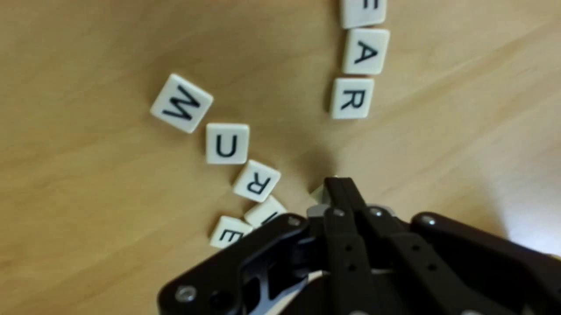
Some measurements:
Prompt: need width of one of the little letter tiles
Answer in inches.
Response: 0.7

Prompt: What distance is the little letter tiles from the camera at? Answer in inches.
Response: 5.6

